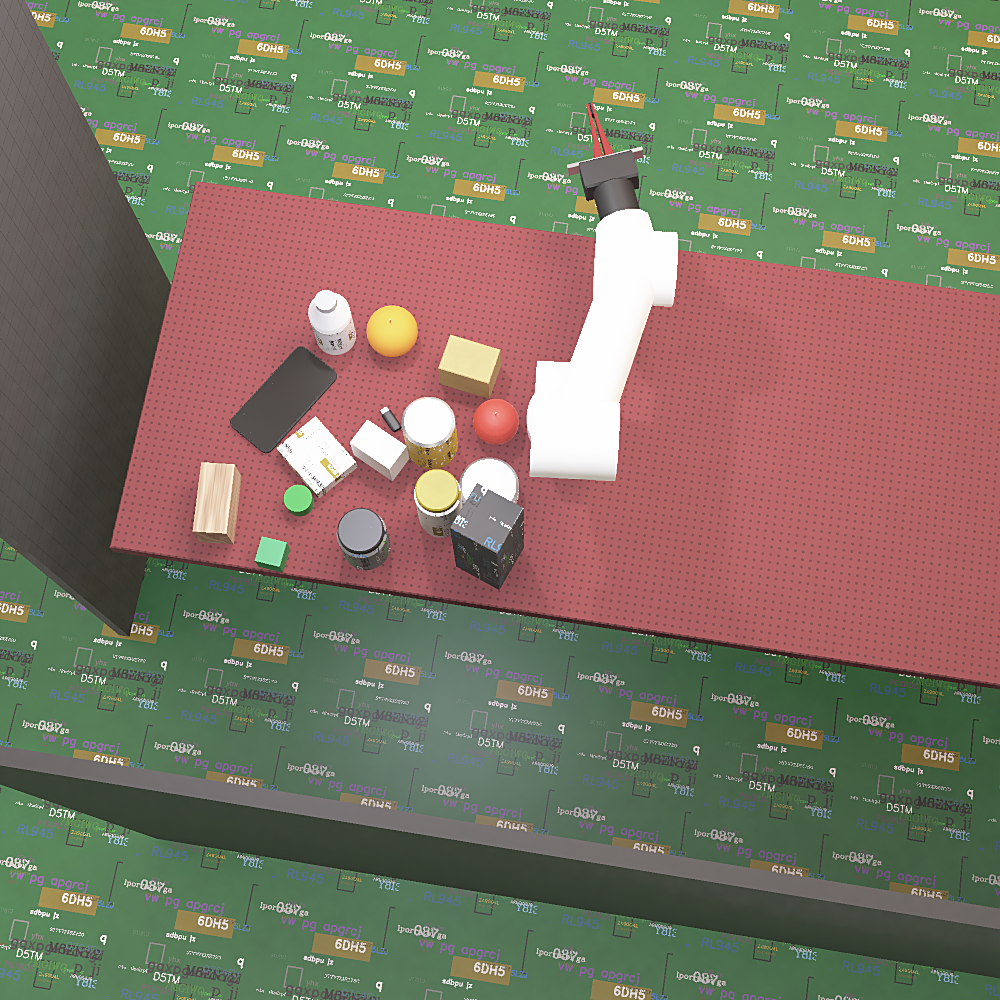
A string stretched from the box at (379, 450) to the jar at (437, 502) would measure 15 centimetres.
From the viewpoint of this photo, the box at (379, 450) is 227 centimetres away.
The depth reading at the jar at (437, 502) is 216 centimetres.
